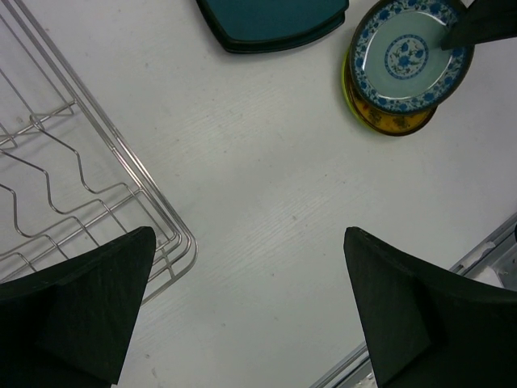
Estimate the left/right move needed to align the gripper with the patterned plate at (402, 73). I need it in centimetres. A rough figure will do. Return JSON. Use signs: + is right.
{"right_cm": 19}

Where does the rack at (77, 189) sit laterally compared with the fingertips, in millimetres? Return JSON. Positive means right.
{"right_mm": -191}

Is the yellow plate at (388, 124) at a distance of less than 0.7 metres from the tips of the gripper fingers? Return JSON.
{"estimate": true}

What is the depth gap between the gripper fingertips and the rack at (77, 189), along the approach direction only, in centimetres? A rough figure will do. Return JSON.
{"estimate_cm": 14}

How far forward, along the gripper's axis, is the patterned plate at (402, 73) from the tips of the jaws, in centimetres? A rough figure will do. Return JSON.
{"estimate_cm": 31}

